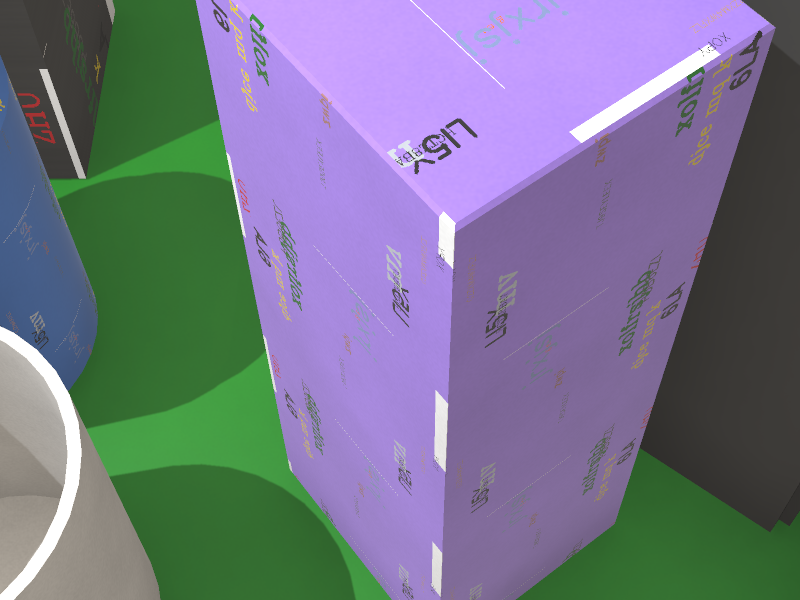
Query: If I'm looking through this camera, how far away is the surface at (693, 77) (m)? Number only.
Result: 0.201
Query: Judge whether the surface at (277, 539) lies more than 0.2 m away from the camera. Yes or no?
Result: Yes.
Query: Using depth, how far is the surface at (693, 77) from the surface at (712, 387) (m)? Number only.
Result: 0.157
Query: Of the surface at (794, 30) and the surface at (719, 298), which is a longer way from the camera?
Result: surface at (719, 298)
